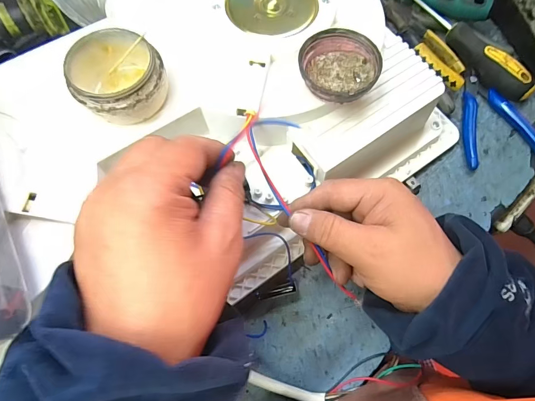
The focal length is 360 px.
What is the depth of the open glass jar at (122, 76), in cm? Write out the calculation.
Edge pixels: (64, 77), (168, 78)
Actual size ≈ 7.4 cm
Apparent size = sqrt((168 - 64)^2 + (78 - 77)^2) = 104 px
Distance from the camera = focal length * actual size / apparent size = 360 * 7.4 / 104 = 25.6 cm
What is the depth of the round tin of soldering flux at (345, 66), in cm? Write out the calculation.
Edge pixels: (298, 64), (382, 64)
Actual size ≈ 6.7 cm
Apparent size = 382 - 298 = 84 px
Distance from the camera = focal length * actual size / apparent size = 360 * 6.7 / 84 = 28.7 cm
